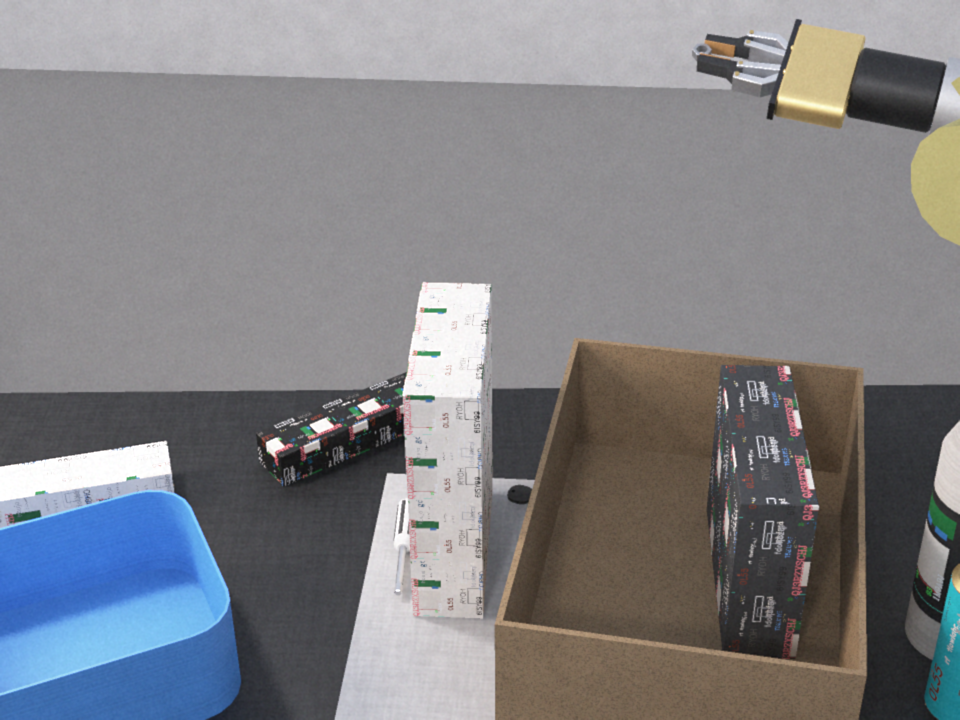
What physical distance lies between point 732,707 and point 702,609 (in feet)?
0.60

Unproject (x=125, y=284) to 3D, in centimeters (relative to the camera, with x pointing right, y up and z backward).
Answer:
(-82.0, 17.5, -346.2)

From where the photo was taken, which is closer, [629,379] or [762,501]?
[762,501]

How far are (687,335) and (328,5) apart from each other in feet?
5.49

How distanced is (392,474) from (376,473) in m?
0.01

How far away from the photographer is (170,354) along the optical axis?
322.0 centimetres

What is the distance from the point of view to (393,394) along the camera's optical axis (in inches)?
57.14

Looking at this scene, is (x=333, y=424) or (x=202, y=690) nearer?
(x=202, y=690)

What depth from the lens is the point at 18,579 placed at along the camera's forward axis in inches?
48.89

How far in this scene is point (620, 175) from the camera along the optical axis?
3894mm

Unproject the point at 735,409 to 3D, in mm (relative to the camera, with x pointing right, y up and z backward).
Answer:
(207, -40, -1211)

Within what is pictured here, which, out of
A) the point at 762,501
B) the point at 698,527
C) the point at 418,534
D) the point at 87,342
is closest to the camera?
the point at 762,501

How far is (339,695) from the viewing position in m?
1.18

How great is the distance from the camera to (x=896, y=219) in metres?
3.69

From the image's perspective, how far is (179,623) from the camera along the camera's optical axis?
4.068 feet

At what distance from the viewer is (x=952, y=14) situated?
415.4 cm

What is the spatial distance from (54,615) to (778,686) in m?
0.60
